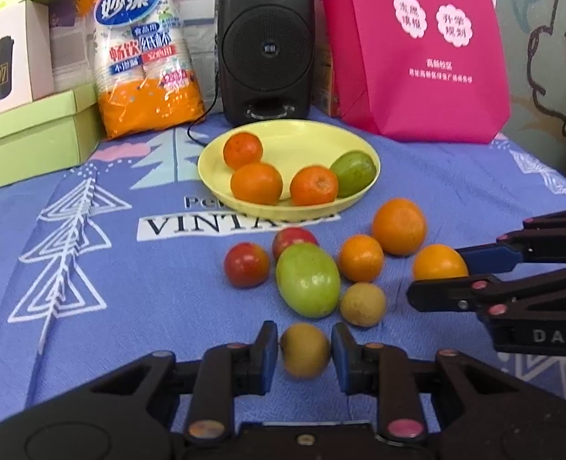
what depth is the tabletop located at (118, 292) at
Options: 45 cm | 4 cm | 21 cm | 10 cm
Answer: 21 cm
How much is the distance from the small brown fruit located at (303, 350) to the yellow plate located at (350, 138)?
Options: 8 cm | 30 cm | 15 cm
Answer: 30 cm
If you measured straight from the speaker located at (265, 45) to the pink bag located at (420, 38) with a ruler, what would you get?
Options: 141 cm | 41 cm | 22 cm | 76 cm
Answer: 22 cm
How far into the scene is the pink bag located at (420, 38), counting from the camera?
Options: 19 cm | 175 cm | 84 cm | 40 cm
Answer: 40 cm
